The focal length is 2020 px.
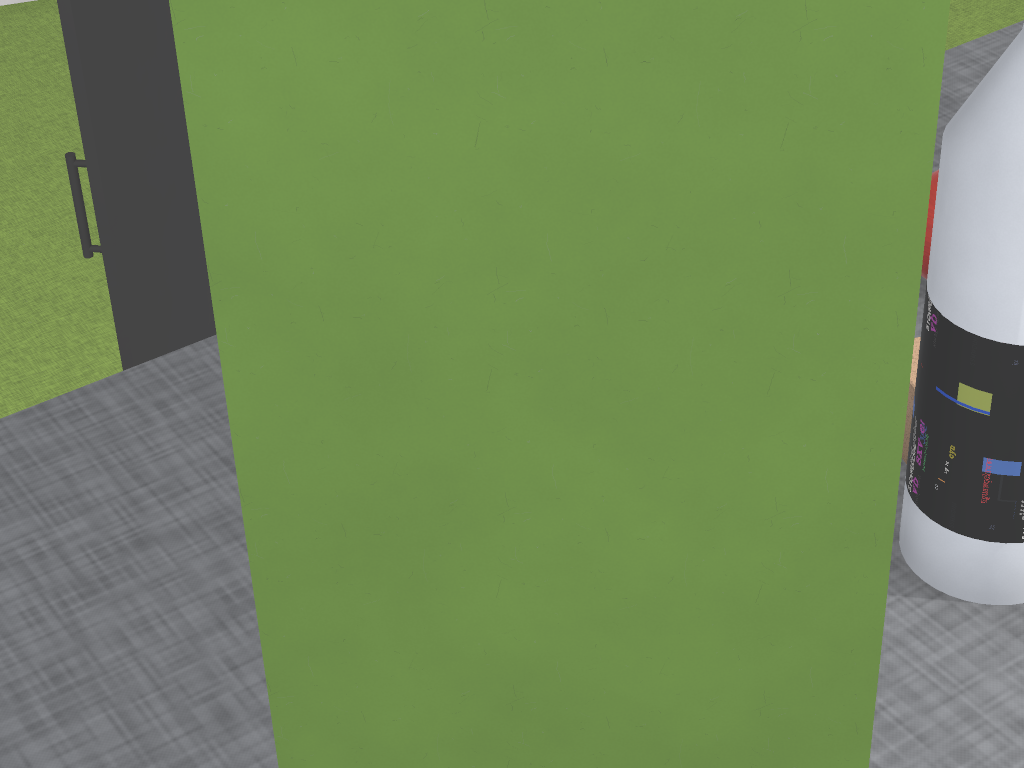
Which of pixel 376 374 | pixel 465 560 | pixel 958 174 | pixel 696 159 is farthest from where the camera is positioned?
pixel 958 174

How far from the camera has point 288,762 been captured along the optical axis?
73.1cm

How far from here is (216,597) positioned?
39.80 inches

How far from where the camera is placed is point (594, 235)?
1.936ft

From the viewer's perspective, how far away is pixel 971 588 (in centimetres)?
98.7

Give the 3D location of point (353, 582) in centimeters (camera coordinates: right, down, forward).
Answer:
(-5.3, 6.6, 67.7)

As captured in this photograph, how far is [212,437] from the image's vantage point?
1117 millimetres

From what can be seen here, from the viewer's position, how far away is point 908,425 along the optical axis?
1065 millimetres

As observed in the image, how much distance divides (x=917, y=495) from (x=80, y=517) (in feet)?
1.418

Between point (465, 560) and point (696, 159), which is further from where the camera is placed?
point (465, 560)

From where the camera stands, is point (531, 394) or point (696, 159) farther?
point (531, 394)

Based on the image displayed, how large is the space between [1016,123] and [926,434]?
0.173 m

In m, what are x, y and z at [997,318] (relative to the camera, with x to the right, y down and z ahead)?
(0.215, -0.029, 0.894)

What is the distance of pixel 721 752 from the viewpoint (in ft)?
2.344

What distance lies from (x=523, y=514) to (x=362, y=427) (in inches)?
2.39

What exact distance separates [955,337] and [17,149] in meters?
2.367

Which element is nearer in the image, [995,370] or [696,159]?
[696,159]

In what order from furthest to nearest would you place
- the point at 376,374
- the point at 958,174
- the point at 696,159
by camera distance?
the point at 958,174
the point at 376,374
the point at 696,159

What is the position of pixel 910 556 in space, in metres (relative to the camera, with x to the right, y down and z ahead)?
(0.199, 0.086, 1.010)

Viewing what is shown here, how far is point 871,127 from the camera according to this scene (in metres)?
0.564

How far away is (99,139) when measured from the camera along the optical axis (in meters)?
2.085

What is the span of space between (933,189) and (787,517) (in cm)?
57.5

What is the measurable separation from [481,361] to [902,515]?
453mm
